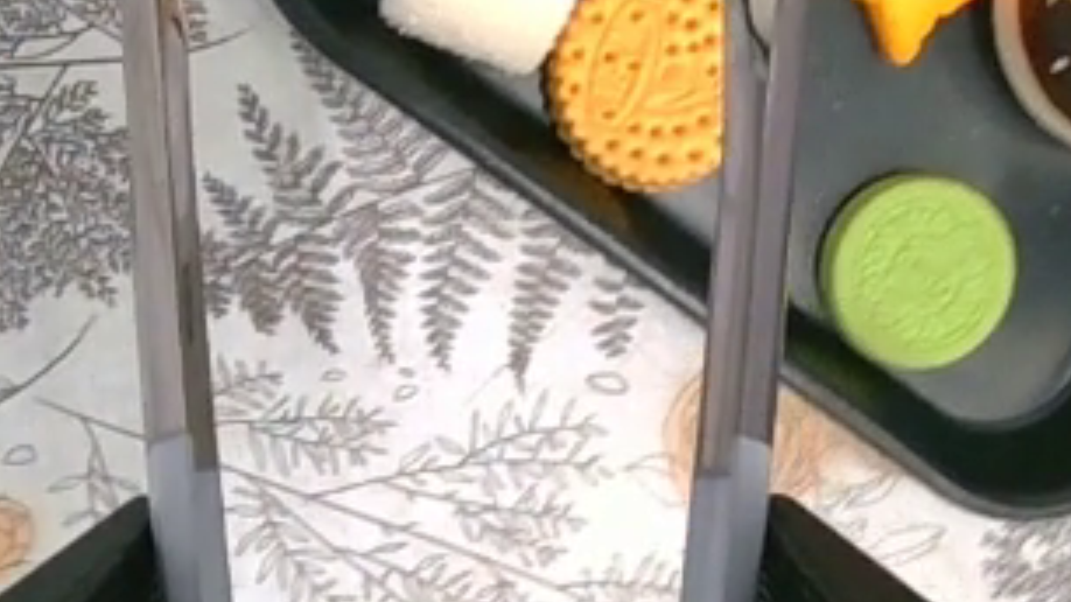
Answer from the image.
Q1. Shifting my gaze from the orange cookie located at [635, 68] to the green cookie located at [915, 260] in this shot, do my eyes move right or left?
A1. right

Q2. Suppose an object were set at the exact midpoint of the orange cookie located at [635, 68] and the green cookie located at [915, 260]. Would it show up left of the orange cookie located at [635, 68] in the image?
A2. no

